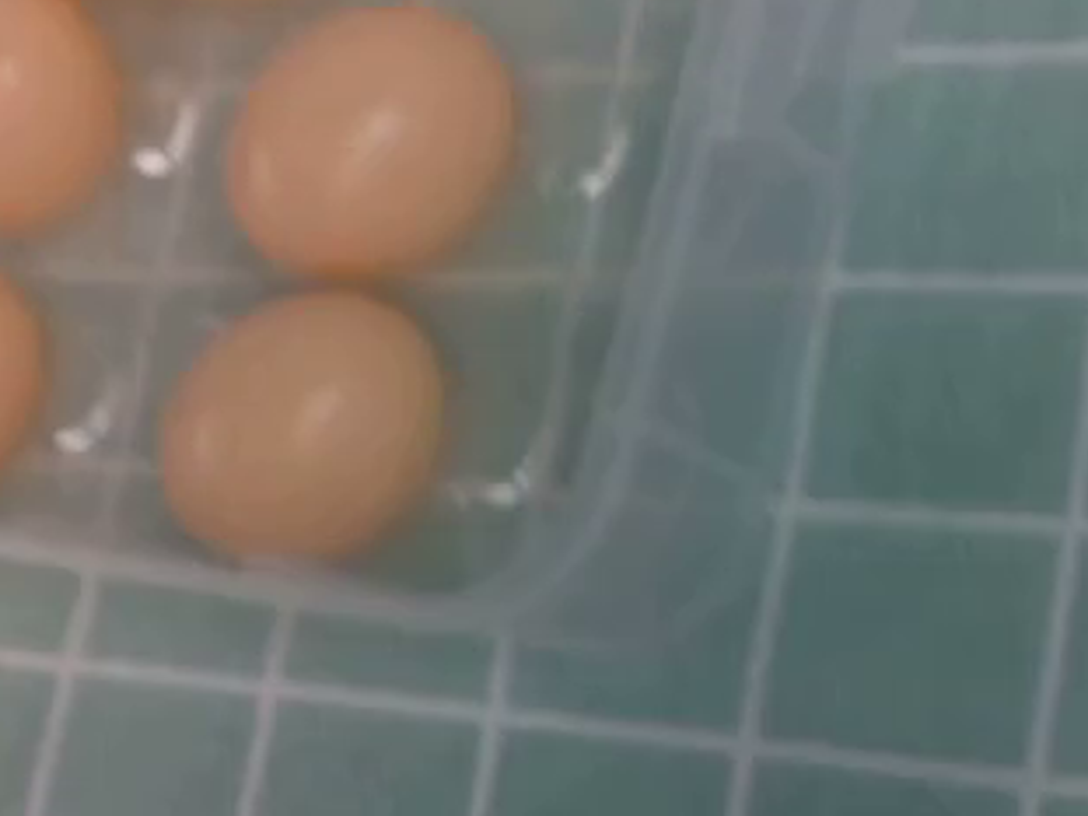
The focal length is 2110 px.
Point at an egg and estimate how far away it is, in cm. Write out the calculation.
Position in the image: (306, 422)
Endpoints: (162, 427), (442, 427)
Size in pixels = 442 - 162 = 280 px
True size ≈ 4.7 cm
Distance = focal length × true size / size in pixels = 2110 × 4.7 / 280 = 35.4 cm
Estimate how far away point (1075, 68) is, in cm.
33.9
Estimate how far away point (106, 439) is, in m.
0.40
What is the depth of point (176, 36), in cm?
41.7
